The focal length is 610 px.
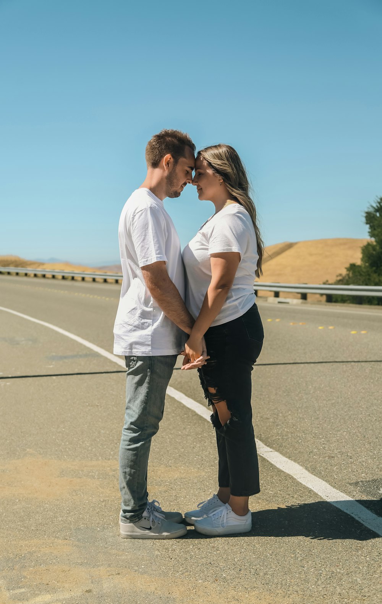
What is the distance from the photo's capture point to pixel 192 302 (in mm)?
3297

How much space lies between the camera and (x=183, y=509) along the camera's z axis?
12.0 feet

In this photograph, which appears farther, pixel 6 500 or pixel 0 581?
pixel 6 500

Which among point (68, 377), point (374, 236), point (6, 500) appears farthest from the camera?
point (374, 236)

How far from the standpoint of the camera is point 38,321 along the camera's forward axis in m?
14.0

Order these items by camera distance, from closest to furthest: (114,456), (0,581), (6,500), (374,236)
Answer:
(0,581)
(6,500)
(114,456)
(374,236)

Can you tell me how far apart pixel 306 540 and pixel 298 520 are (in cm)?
25

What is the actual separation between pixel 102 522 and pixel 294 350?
6.61 meters

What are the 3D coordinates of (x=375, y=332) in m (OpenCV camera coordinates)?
(3.56, 0.60, 11.80)

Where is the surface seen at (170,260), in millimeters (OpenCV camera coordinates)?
(-107, -216, 3203)

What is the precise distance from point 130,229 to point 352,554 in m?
1.99

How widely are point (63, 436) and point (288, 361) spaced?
4.41 meters

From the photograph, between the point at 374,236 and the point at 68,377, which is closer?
the point at 68,377

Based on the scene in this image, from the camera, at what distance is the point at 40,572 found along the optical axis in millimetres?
2910

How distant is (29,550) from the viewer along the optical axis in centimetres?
315

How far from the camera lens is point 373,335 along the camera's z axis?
11391mm

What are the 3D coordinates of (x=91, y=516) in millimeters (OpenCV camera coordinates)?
(-584, 1259, 3588)

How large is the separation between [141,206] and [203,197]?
0.40 meters

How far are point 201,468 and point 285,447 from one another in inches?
32.6

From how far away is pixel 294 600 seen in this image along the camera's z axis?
2646mm

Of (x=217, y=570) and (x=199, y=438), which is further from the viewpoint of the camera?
(x=199, y=438)

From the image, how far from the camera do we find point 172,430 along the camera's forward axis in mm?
5352

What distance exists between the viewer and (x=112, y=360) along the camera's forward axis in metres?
8.87
